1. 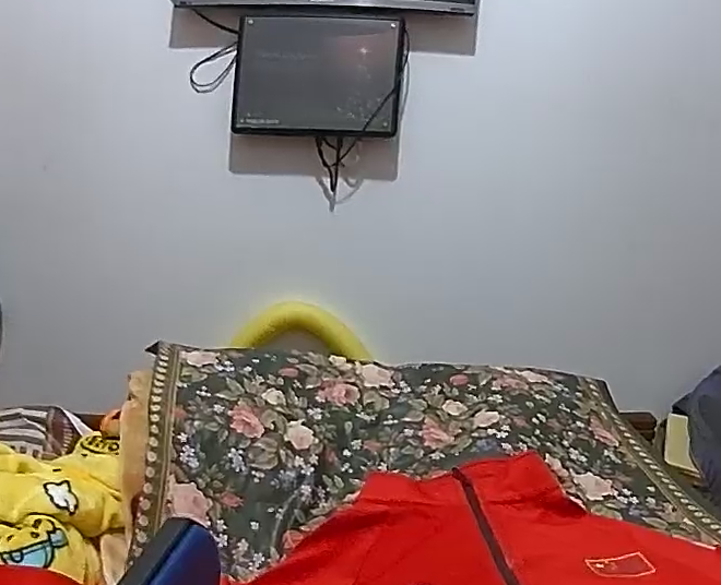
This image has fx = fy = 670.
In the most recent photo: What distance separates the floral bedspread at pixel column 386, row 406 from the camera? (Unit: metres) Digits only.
0.93
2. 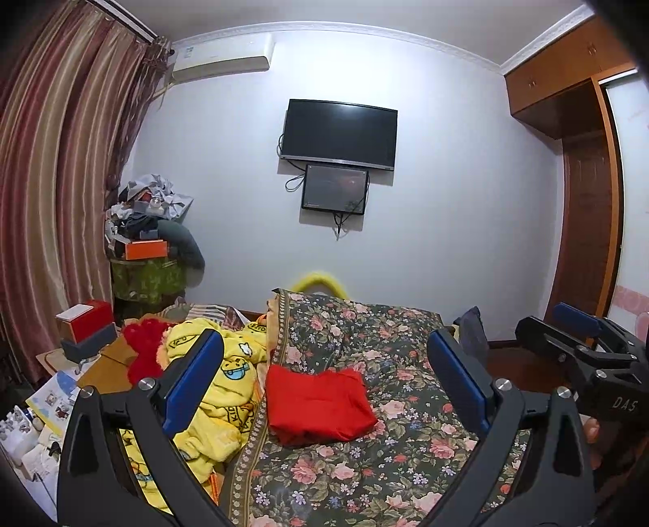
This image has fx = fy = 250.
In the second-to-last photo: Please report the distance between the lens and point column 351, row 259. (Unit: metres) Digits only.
1.67
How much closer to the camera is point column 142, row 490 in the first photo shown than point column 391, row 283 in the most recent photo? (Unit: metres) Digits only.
0.97
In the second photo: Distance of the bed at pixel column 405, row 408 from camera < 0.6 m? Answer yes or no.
Yes.
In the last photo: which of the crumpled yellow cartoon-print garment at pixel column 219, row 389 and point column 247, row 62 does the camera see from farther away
point column 247, row 62
